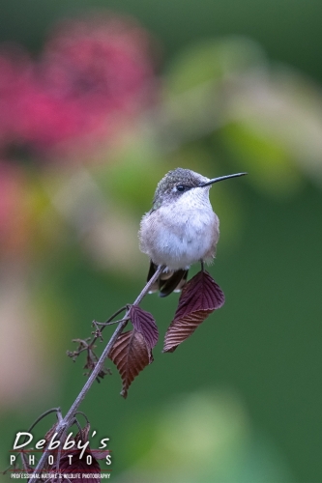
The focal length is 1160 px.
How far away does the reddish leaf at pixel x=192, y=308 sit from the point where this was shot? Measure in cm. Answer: 42.6
